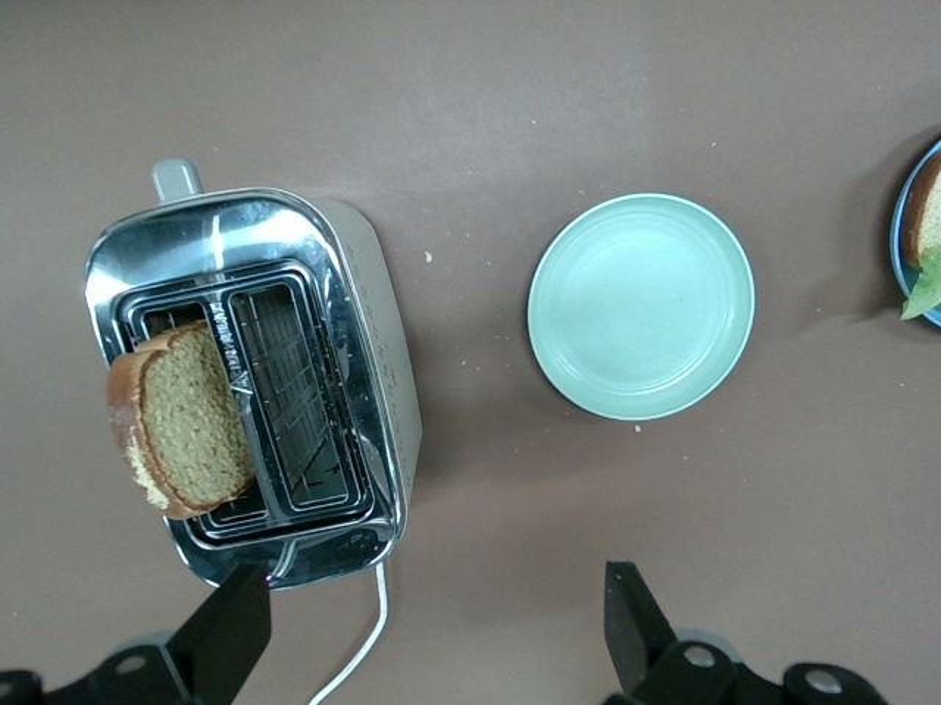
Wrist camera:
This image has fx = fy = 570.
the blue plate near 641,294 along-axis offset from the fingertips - 0.355 meters
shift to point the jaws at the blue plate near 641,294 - right: 0.159 meters and up: 0.089 meters
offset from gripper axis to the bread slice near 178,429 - left: 0.154 meters and up: 0.010 meters
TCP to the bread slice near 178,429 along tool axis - 0.150 meters
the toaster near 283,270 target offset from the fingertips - left: 0.098 meters, up: 0.098 meters and forward: 0.165 meters
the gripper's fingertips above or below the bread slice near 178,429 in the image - below
